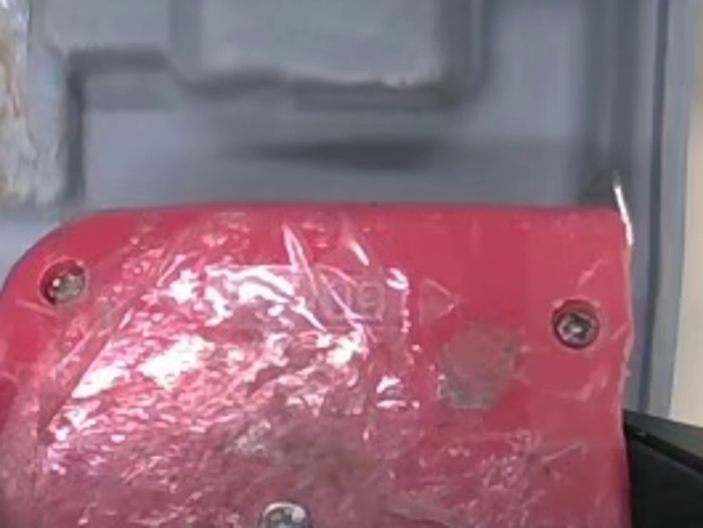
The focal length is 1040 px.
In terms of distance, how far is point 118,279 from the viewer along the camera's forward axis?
0.091m

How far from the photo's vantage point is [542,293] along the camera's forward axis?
0.307ft

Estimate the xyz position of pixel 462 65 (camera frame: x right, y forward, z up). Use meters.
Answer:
(0.013, 0.129, 0.023)

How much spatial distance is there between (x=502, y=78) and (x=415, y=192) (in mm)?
17

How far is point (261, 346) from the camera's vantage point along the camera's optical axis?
0.298ft

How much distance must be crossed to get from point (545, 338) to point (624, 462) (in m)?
0.013

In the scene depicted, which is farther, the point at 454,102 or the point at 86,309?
the point at 454,102

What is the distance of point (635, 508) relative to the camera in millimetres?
97

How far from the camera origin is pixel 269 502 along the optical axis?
88mm

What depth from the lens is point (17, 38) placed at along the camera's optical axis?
12.8 centimetres

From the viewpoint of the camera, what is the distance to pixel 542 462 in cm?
9.0

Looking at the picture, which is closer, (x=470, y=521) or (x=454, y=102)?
(x=470, y=521)

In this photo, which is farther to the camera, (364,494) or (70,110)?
(70,110)

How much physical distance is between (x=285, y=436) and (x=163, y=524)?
0.013m

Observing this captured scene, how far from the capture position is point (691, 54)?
0.122m

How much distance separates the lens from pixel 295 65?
0.126m

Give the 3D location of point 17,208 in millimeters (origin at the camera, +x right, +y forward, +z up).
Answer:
(-43, 130, 7)

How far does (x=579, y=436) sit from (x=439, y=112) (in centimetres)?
5.2

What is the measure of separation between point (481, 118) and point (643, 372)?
3.5 cm

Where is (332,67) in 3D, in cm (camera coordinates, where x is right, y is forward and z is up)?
(-0.3, 12.6, 2.3)
